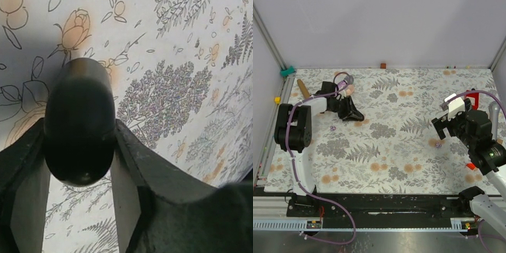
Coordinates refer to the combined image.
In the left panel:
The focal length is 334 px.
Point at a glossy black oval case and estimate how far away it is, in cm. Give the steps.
Location: (79, 118)
Endpoints: (44, 122), (115, 122)
Apparent span = 115 - 44 = 71 px
Actual span: about 2.2 cm
Depth = focal length * actual span / apparent span = 334 * 2.2 / 71 = 10.3 cm
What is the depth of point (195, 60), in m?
0.256
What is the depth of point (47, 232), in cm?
20.5
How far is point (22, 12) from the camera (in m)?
0.128
